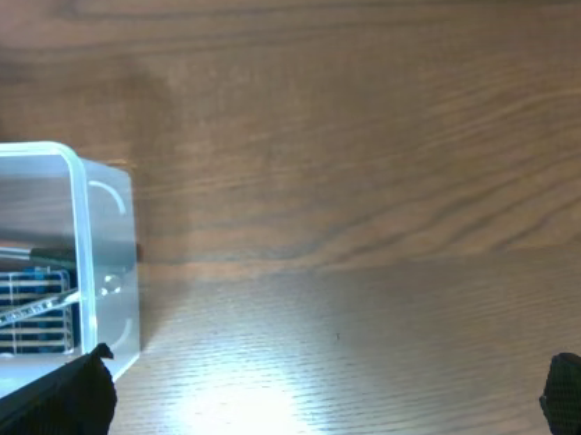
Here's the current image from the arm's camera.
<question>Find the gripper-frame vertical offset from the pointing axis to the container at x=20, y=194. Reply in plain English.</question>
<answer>In the tool frame, the vertical correction needed to align with the container at x=20, y=194 is 66 millimeters down.</answer>
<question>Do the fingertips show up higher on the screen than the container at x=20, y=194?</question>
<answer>No.</answer>
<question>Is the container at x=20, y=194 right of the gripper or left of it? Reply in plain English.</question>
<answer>The lateral correction needed for the container at x=20, y=194 is to the left.</answer>
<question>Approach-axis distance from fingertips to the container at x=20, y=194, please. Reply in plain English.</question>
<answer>Along the gripper's pointing direction, the container at x=20, y=194 lies ahead of the fingertips by 291 millimeters.</answer>
